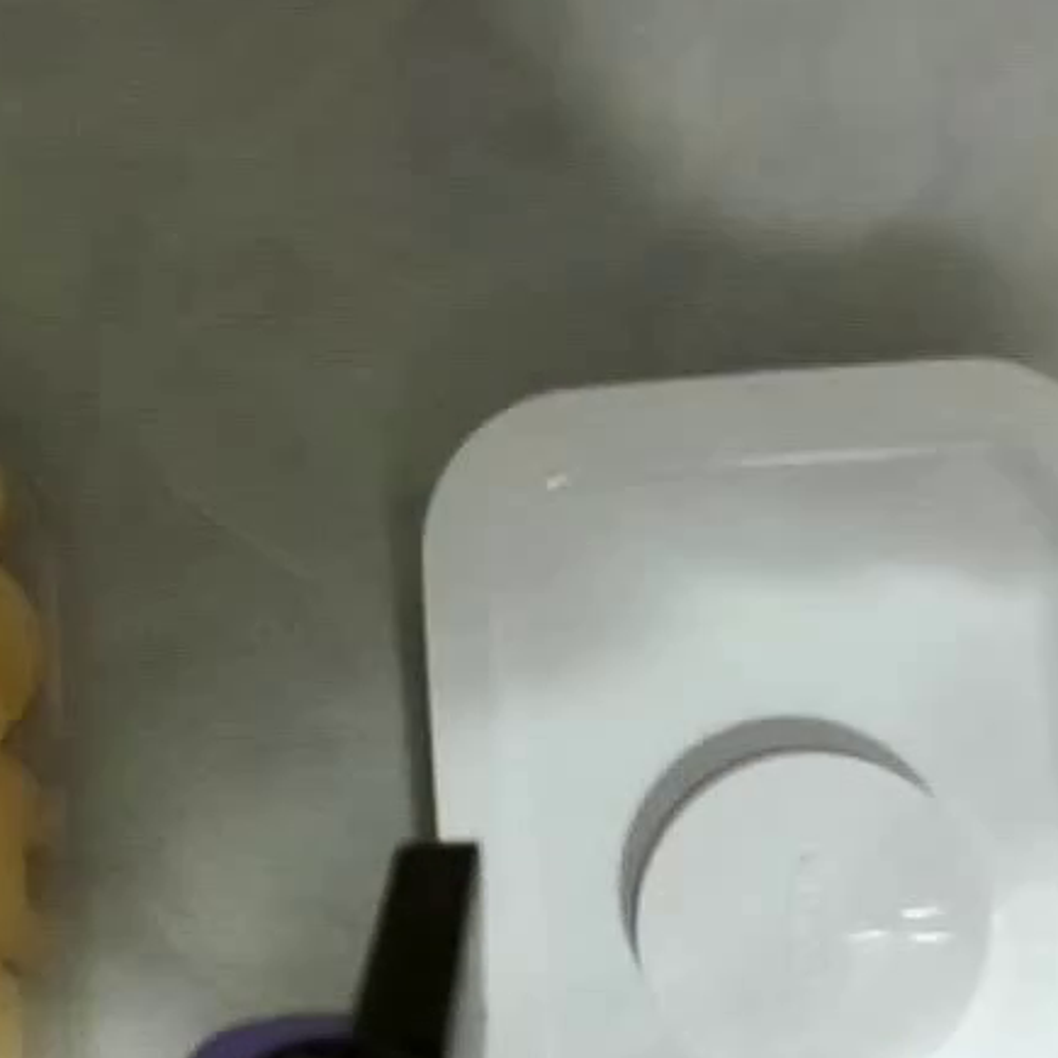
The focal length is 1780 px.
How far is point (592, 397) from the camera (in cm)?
29.4
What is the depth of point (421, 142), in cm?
29.3
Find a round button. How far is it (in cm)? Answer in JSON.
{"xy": [811, 898], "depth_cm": 29.8}
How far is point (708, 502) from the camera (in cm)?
29.6
